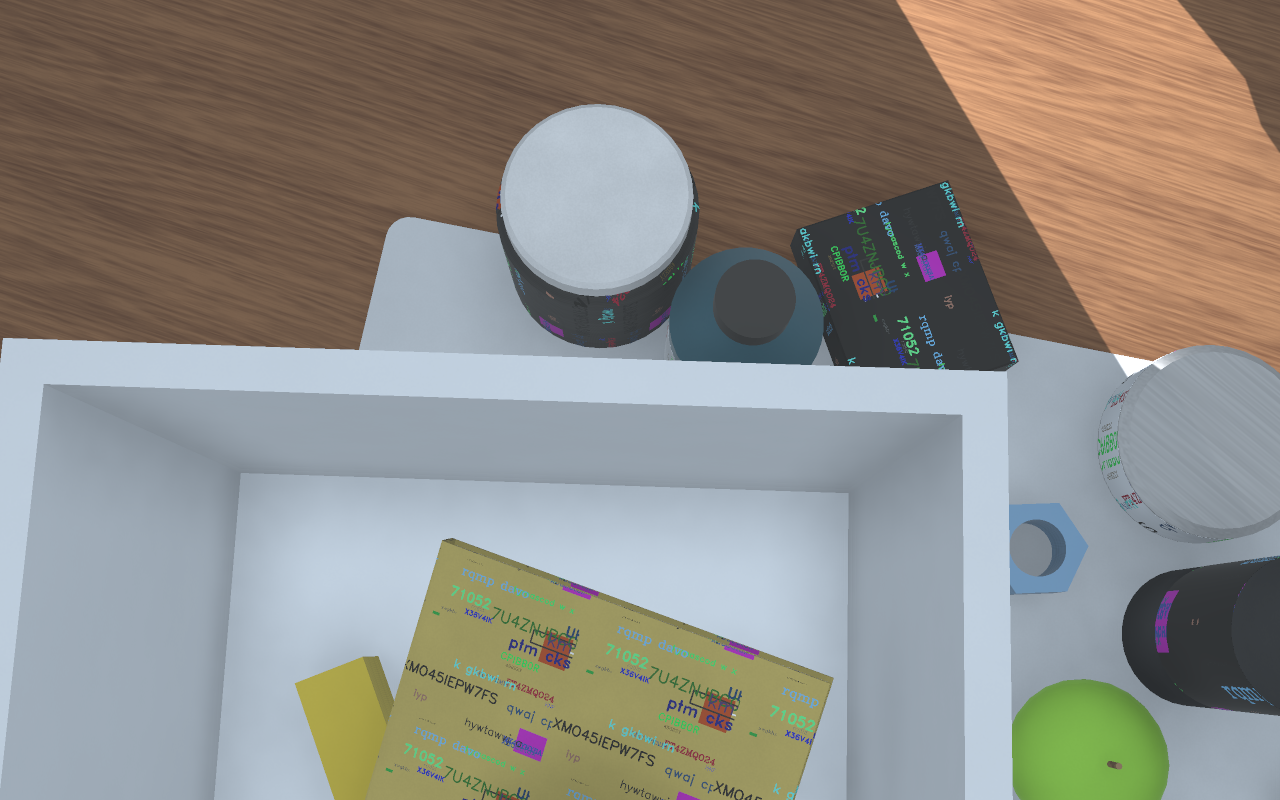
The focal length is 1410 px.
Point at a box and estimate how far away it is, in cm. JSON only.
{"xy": [904, 286], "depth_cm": 62.3}
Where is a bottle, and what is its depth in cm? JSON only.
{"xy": [745, 311], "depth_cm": 51.9}
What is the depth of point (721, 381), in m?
0.419
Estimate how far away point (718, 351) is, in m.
0.540
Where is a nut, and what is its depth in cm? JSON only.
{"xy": [1061, 544], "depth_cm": 61.8}
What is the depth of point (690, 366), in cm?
42.0
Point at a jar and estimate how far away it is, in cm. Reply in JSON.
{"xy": [597, 224], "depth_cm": 55.0}
